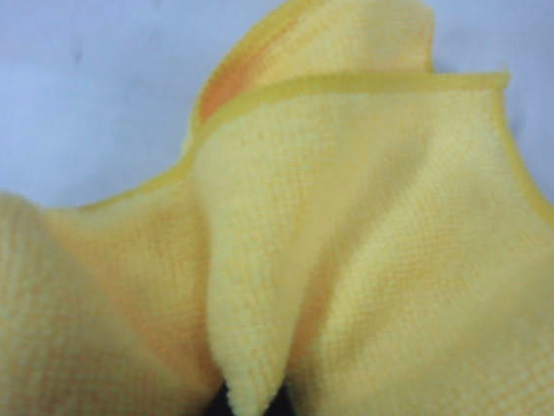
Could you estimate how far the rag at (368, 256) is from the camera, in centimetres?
Approx. 11.8 cm

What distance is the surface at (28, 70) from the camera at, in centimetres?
Approx. 14.5 cm

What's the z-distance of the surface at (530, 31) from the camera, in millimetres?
Approx. 159 mm

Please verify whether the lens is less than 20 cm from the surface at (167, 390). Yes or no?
Yes

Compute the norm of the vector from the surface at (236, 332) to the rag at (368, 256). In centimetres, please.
Approx. 4.5 cm

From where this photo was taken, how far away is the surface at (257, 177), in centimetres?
Approx. 10.0 cm

